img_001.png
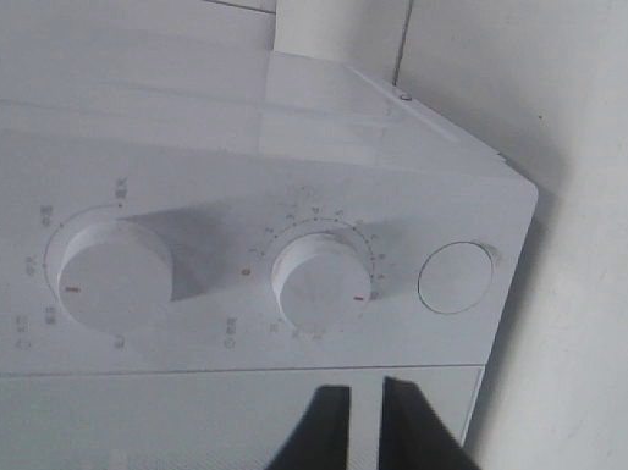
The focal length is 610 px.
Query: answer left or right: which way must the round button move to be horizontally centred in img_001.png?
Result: left
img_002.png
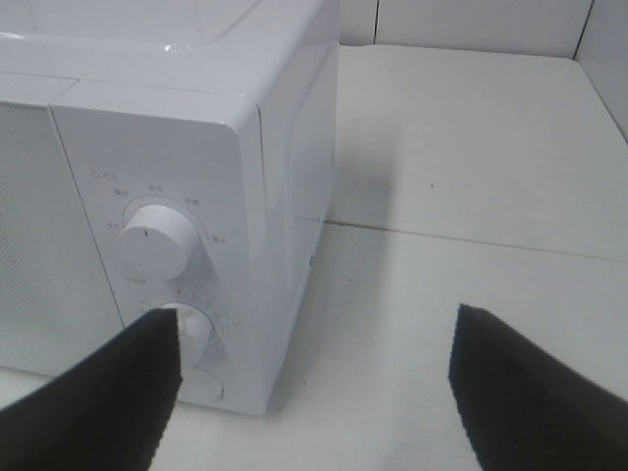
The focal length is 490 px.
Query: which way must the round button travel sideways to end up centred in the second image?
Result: right
